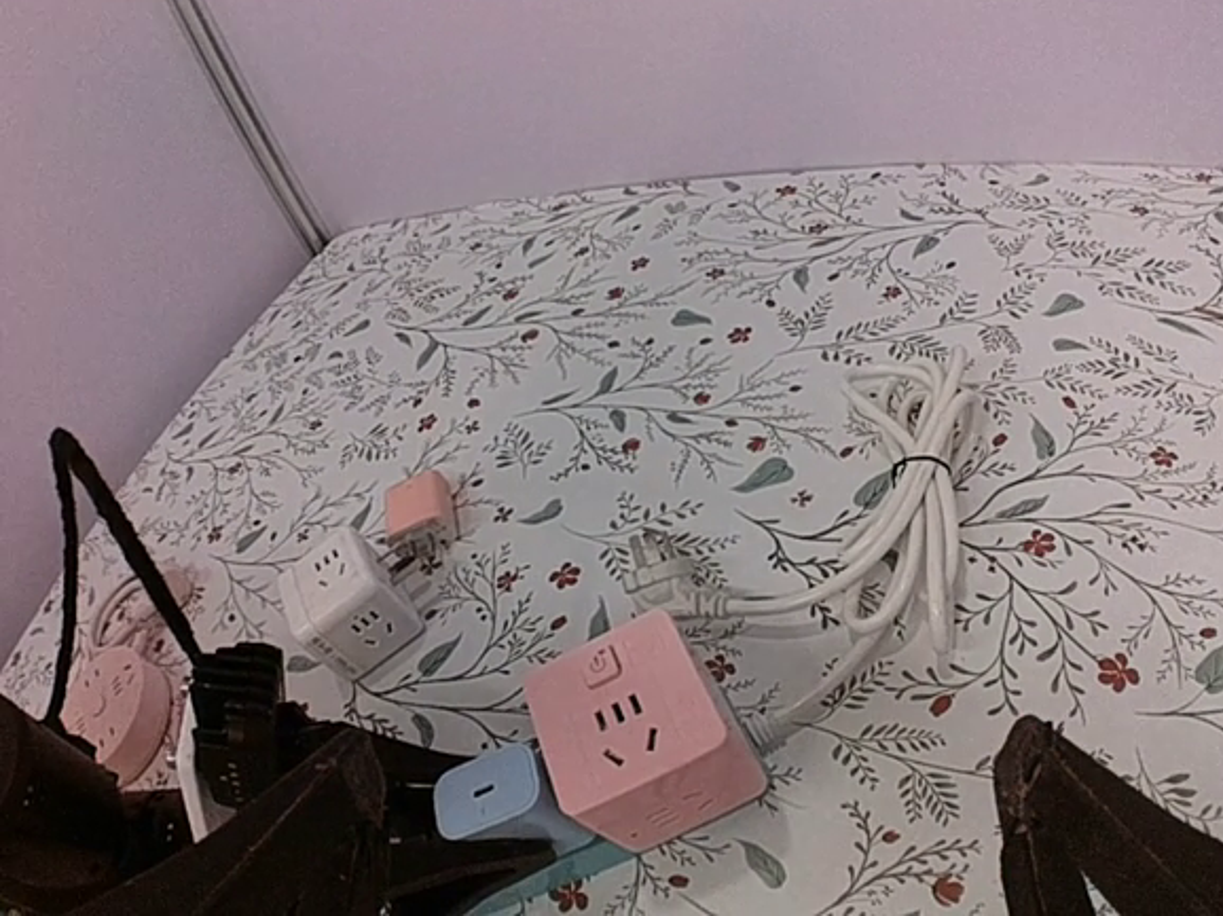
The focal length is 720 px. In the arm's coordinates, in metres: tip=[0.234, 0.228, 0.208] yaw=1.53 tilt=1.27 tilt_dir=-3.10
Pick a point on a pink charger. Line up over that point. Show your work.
Pink charger: pixel (650, 758)
Spot straight below the gripper: (834, 912)
Offset right in the image ≈ -0.043 m
Offset up in the image ≈ 0.044 m
Image right, in the arm's axes = (cos(yaw), sin(yaw)) = (cos(1.53), sin(1.53)) = (0.041, 0.999)
Image up, in the arm's axes = (-sin(yaw), cos(yaw)) = (-0.999, 0.041)
Move = offset right · image right + offset up · image up = -0.043 · (0.041, 0.999) + 0.044 · (-0.999, 0.041) = (-0.046, -0.041) m
Goal = tip + move = (0.234, 0.228) + (-0.046, -0.041) = (0.188, 0.187) m
Distance to move = √((-0.046)² + (-0.041)²) = 0.062 m
Already lined up (within 0.02 m)? 0.062 ≥ 0.02, so no
